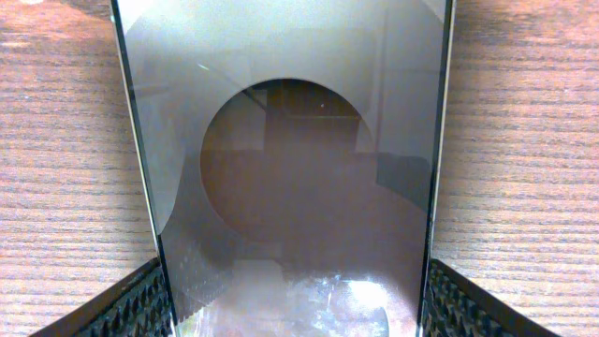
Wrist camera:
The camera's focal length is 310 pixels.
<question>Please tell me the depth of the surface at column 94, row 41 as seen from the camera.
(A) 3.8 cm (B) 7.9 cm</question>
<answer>(B) 7.9 cm</answer>
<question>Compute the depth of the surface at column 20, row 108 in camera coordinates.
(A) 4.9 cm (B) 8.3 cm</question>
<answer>(B) 8.3 cm</answer>
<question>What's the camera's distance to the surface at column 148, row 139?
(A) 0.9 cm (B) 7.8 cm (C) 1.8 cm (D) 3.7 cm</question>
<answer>(B) 7.8 cm</answer>
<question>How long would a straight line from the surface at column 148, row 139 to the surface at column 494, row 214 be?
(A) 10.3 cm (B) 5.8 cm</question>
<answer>(A) 10.3 cm</answer>
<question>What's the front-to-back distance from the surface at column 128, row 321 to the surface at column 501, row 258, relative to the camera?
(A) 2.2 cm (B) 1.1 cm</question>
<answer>(A) 2.2 cm</answer>
